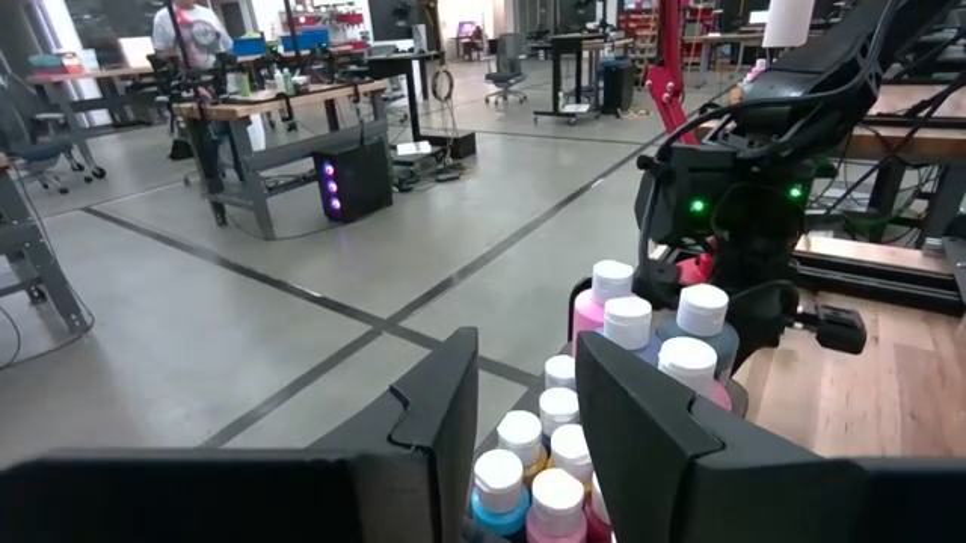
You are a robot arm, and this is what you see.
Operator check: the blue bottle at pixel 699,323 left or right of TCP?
Right
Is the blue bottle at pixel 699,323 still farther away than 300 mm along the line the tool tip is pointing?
No
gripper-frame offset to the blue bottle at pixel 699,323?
Right 120 mm, down 74 mm, forward 174 mm
